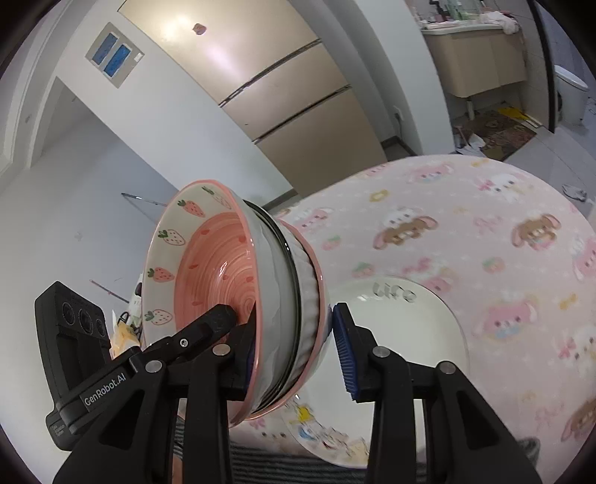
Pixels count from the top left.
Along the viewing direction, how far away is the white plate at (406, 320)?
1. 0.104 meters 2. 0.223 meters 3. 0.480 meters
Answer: 2. 0.223 meters
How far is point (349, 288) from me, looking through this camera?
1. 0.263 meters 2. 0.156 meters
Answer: 1. 0.263 meters
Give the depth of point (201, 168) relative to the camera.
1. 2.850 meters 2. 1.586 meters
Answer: 2. 1.586 meters
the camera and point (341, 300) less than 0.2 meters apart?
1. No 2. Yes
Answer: 1. No
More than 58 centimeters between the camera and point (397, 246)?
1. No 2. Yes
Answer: 1. No
